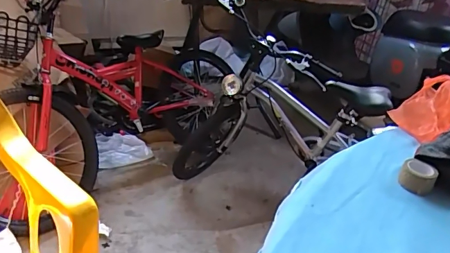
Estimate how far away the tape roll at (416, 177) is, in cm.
48.7
